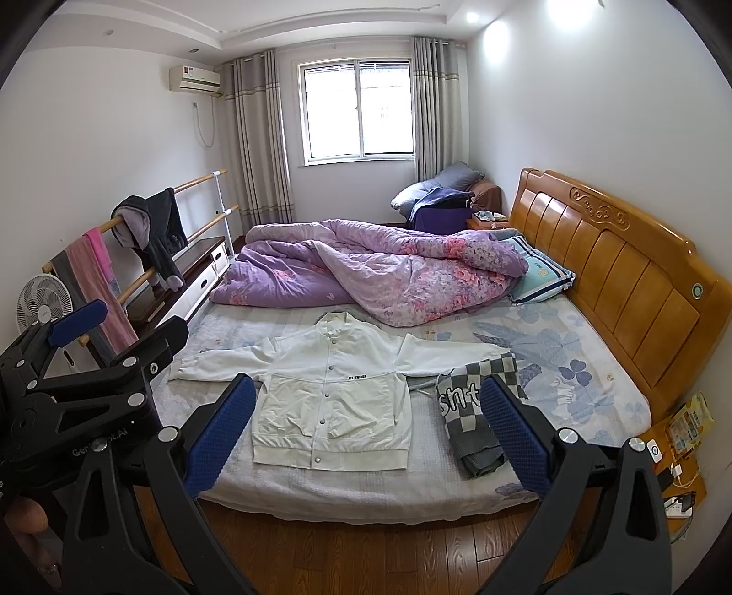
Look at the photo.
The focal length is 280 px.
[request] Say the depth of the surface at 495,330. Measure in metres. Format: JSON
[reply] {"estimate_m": 1.12}
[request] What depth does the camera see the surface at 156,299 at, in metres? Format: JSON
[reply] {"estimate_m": 1.74}
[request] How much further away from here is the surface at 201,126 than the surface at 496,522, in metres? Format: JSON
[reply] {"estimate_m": 1.61}
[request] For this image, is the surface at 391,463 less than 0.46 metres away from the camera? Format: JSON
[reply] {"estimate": false}
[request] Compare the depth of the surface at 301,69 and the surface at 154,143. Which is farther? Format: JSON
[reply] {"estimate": "surface at 301,69"}
